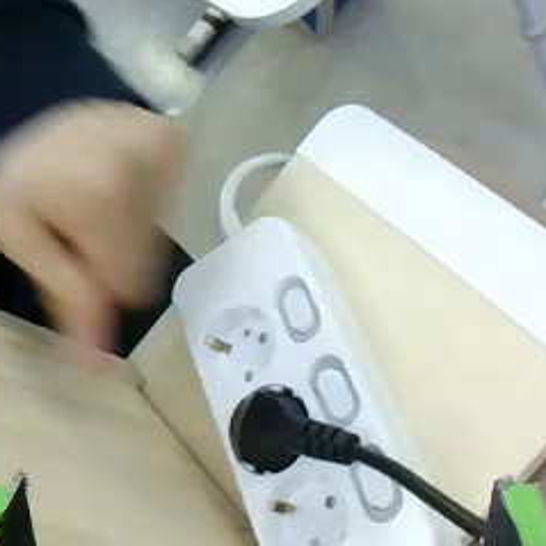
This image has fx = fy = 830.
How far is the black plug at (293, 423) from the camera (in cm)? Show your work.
Real span ≈ 2.8 cm
Edge pixels: (289, 389), (298, 457)
Span in the image = √((298 - 289)² + (457 - 389)²) = 69 px
Distance = focal length · real span / span in the image = 830 · 2.8 / 69 = 33.7 cm
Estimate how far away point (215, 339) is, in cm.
38.6
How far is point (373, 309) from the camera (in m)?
0.379
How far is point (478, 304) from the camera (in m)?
0.352
